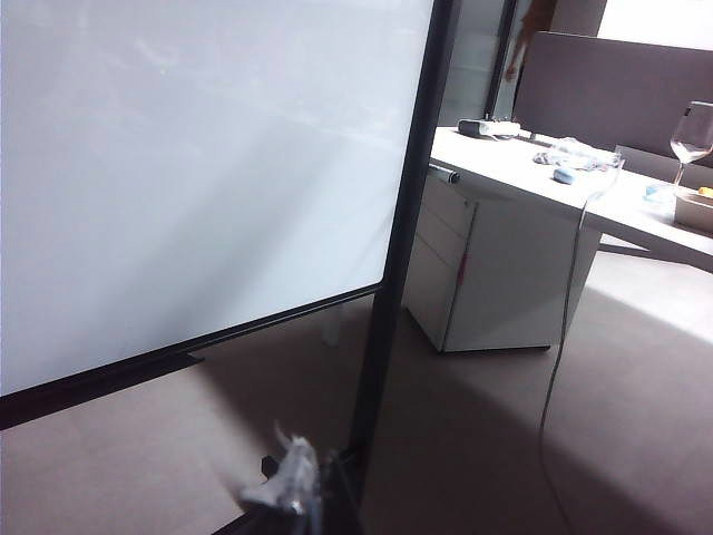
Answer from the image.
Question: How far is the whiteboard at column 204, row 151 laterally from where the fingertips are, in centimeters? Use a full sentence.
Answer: Laterally, the whiteboard lies away from the gripper tips by 14.5 cm left.

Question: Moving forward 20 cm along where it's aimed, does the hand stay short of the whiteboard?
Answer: Yep

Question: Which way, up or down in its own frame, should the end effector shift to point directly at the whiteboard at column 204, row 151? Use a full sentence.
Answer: In the gripper's frame, pointing straight at the whiteboard at column 204, row 151 requires the gripper to move down.

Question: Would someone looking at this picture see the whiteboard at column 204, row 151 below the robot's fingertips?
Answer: Nope.

